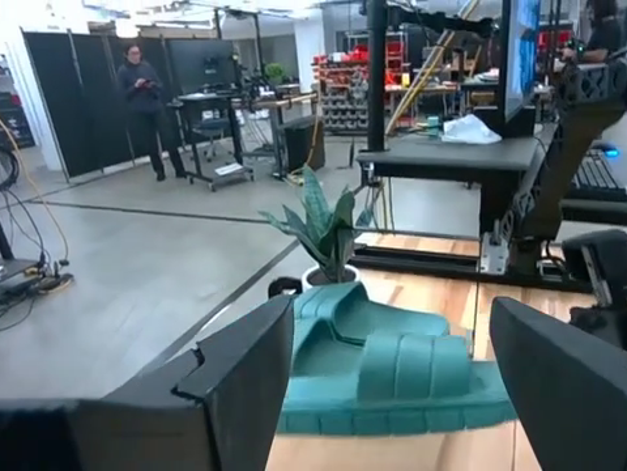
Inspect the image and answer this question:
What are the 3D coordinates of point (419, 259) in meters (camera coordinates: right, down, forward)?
(0.246, 0.056, 0.956)

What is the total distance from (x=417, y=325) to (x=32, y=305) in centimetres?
297.4

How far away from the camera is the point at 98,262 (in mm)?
3336

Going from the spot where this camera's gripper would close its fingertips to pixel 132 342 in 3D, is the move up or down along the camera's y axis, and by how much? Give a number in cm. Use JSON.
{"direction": "down", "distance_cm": 54.7}

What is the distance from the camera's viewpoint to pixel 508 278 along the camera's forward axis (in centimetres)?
81.9

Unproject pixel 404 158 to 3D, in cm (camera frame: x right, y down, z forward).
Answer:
(28.9, -24.1, 132.2)

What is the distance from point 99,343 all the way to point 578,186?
2.361 metres

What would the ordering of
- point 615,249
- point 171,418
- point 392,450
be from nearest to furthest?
point 171,418, point 615,249, point 392,450

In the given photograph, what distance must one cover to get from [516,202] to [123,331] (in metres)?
2.297

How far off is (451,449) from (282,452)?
0.575 ft

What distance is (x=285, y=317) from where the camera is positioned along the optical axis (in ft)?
0.306

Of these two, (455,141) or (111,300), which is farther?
(111,300)

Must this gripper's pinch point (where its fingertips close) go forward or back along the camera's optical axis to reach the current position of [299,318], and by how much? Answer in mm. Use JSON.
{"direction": "forward", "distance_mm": 477}

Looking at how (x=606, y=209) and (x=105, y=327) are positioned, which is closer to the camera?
(x=606, y=209)

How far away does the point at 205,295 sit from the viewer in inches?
106.05

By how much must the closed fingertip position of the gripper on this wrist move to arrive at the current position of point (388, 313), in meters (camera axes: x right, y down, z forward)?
(0.092, 0.096, 0.518)

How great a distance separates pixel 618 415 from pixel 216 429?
0.193 feet

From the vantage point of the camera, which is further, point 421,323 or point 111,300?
point 111,300

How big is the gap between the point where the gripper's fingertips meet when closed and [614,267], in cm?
28.7

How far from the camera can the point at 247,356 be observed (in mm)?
73

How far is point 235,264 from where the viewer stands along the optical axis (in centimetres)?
302.1

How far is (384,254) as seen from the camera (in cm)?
99.2

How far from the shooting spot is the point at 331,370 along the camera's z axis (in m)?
0.530

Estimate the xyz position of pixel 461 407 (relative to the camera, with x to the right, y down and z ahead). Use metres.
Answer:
(0.098, 0.114, 0.269)

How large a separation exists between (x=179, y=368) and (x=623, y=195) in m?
1.289

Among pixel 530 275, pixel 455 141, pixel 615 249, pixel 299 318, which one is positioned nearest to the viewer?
pixel 615 249

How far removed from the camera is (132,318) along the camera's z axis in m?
2.558
